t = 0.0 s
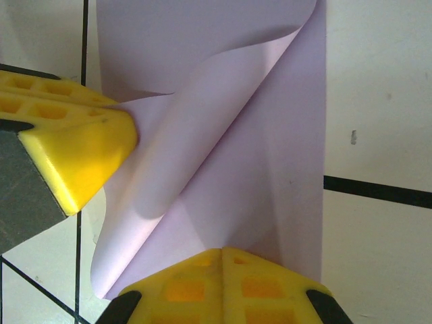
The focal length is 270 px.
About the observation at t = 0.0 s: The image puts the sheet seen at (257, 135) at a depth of 3.4 inches.
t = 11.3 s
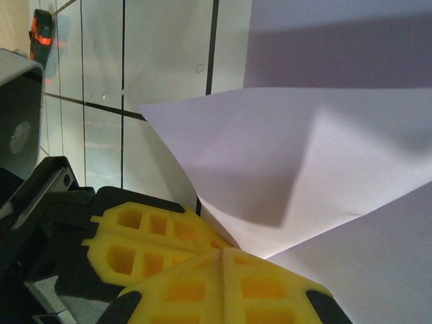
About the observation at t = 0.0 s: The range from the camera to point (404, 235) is 2.6 inches.
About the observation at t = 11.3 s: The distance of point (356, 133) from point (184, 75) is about 3.6 inches.
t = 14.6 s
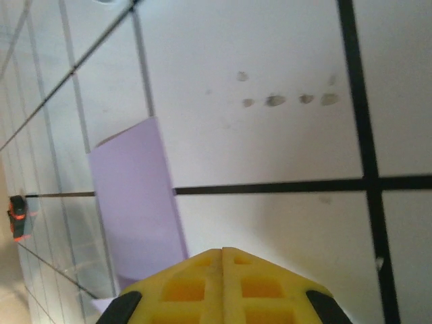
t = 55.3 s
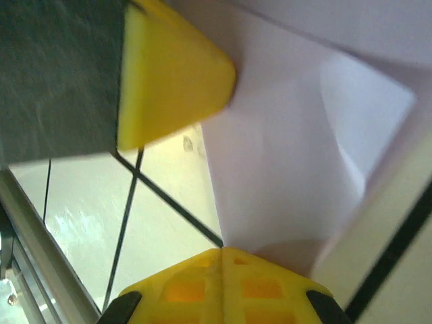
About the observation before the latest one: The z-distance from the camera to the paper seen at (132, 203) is 6.8 inches.
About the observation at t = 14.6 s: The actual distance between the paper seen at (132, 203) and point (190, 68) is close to 3.8 inches.
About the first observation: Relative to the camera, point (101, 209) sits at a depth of 5.2 inches.
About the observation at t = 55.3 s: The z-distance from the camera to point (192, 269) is 2.9 inches.
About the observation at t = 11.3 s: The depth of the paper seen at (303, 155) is 3.6 inches.
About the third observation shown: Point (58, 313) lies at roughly 15.0 inches from the camera.
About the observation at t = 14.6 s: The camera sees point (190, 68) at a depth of 4.6 inches.
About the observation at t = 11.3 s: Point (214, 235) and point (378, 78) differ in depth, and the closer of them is point (378, 78).
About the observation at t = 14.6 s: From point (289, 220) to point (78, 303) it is 12.1 inches.
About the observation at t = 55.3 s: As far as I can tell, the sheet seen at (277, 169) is 3.2 inches from the camera.
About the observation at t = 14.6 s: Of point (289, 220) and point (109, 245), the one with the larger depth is point (109, 245).
